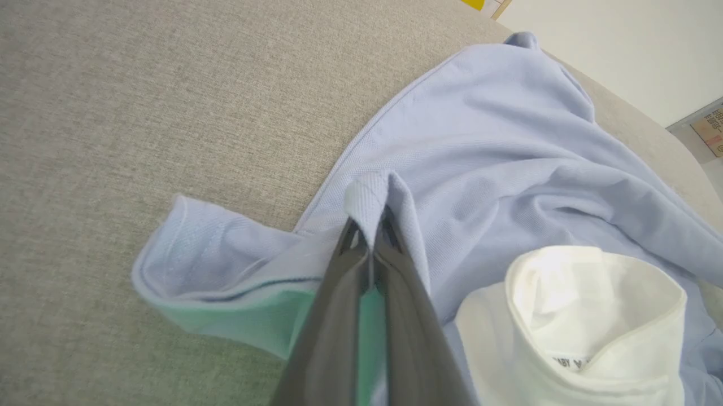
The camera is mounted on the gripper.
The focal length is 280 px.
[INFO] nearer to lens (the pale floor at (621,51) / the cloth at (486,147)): the cloth
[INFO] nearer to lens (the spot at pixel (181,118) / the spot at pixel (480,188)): the spot at pixel (181,118)
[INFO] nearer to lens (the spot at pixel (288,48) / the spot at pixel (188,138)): the spot at pixel (188,138)
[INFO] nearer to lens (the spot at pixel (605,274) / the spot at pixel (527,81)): the spot at pixel (605,274)
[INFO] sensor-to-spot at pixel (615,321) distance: 165 millimeters
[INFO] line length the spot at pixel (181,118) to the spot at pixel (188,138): 12 millimeters
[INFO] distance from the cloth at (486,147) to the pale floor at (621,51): 1312 millimeters
